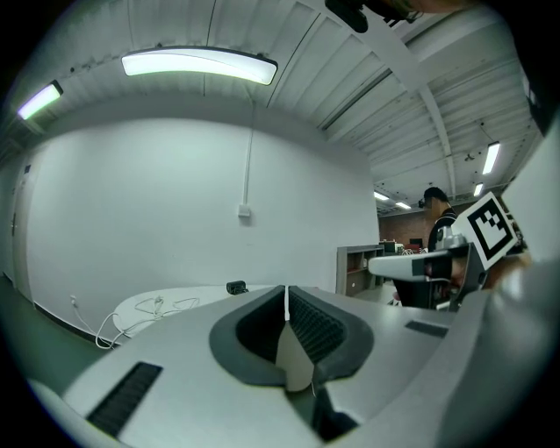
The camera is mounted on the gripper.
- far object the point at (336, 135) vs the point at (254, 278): the point at (336, 135)
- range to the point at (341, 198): 1.48 metres
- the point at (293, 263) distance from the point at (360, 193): 1.37 metres
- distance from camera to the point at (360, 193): 1.66 metres
